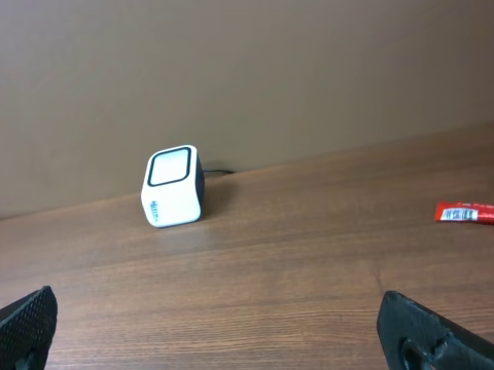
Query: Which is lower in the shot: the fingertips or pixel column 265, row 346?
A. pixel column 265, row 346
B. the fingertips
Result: A
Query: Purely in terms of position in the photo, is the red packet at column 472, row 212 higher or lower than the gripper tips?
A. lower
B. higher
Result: B
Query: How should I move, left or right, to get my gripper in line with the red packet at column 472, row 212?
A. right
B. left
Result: A
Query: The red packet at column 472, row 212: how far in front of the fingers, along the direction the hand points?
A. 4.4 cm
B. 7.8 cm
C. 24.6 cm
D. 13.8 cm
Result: C
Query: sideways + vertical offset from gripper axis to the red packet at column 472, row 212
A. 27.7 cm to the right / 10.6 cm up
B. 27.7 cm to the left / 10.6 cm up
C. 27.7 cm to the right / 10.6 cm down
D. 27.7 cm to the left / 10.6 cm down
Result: C
